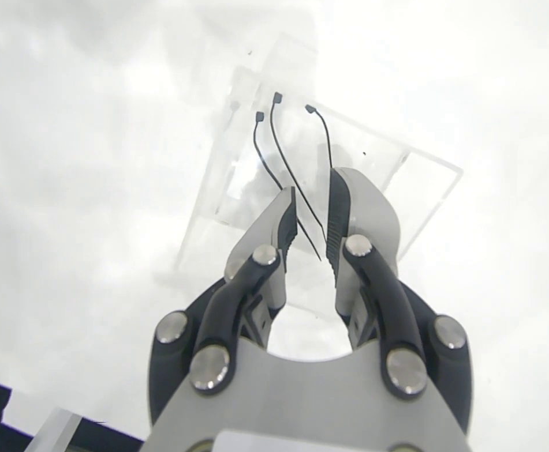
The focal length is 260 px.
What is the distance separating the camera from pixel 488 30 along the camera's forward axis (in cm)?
9.3

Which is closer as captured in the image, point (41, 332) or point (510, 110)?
point (510, 110)

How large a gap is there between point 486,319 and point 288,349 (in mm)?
150

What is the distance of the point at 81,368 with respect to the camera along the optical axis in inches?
9.59

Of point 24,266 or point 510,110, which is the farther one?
point 24,266

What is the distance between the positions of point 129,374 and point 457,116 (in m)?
0.295

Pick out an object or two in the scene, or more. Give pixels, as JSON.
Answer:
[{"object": "clear plastic tray", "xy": [427, 172]}]

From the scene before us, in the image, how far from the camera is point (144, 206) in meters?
0.160

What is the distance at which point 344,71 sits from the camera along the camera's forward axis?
110 mm

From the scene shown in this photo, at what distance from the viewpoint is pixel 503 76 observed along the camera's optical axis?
0.102 meters

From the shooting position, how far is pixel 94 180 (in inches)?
6.08

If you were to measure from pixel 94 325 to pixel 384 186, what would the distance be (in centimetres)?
22.2

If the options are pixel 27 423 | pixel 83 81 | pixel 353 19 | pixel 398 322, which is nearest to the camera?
pixel 398 322

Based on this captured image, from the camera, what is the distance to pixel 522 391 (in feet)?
0.728

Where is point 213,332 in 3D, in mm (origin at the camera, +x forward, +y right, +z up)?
(72, -14, -25)

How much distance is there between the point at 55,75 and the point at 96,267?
114 mm

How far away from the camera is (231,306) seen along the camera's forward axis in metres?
0.077

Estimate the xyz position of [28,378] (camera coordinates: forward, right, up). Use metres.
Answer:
(0.255, -0.190, -0.116)
